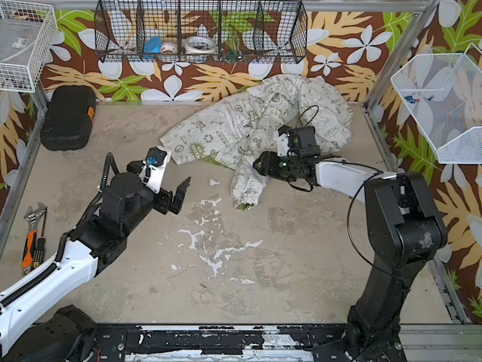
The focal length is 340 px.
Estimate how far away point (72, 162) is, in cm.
107.9
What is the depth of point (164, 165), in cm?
68.9
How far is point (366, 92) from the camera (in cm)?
124.7
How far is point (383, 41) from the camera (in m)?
1.072
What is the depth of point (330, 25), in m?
1.031
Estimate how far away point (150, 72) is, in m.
1.171
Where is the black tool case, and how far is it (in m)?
(70, 114), 1.144 m
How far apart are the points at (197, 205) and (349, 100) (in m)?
0.726
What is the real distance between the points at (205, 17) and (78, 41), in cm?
40.7
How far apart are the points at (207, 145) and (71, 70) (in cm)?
53.1
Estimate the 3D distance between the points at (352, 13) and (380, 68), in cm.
26.7
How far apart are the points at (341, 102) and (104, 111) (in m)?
0.836
